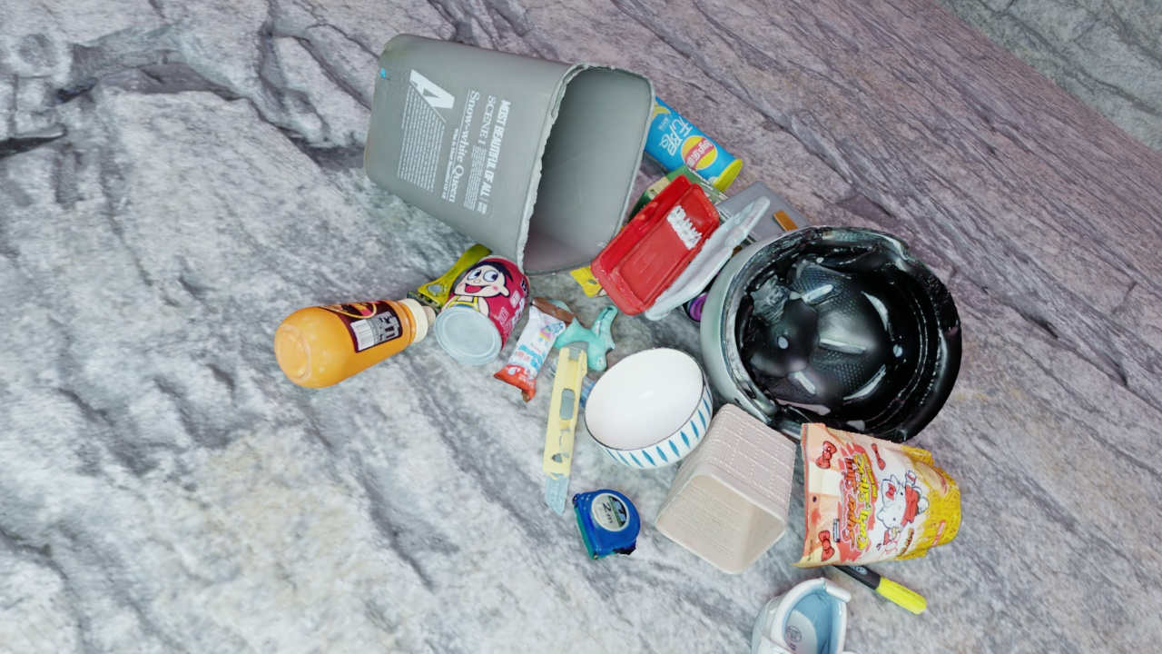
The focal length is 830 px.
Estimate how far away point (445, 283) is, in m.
0.819
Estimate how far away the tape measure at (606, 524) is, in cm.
69.9
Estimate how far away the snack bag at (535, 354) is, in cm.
78.7
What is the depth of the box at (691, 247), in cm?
86.3
